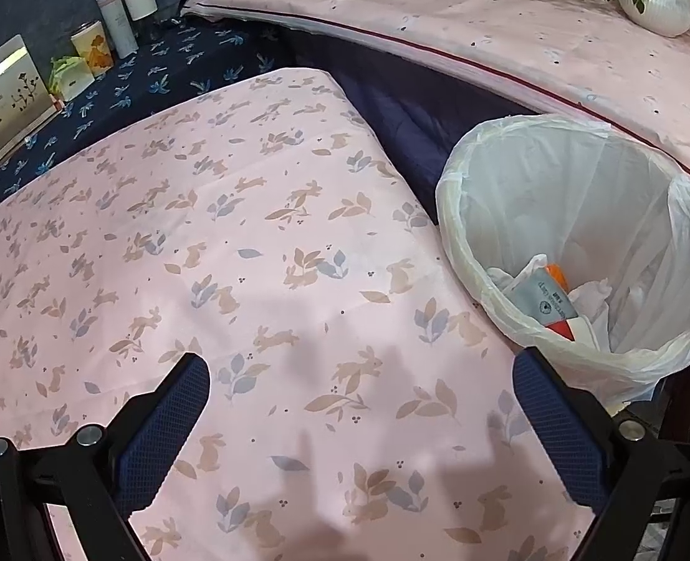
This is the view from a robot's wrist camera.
<question>Need depth of the pink tablecloth at (207,273) from the camera.</question>
<answer>11 inches</answer>
<question>Where along the depth axis is point (587,313), counting from the camera?</question>
<answer>14 inches</answer>
<question>how far away is point (290,298) from the pink tablecloth at (207,273)</question>
<answer>3 inches</answer>
<question>Could you estimate how far point (566,143) is from the camera?</question>
<answer>12 inches</answer>
<question>If I'm looking through this camera, how far away is point (622,278)?</question>
<answer>13 inches</answer>
<question>Give me the range from the camera to point (37,135).</question>
<answer>23 inches</answer>
<question>What depth does the camera see point (290,298) at?</question>
<answer>10 inches</answer>
<question>What depth does the camera see point (411,27) at?</question>
<answer>16 inches</answer>
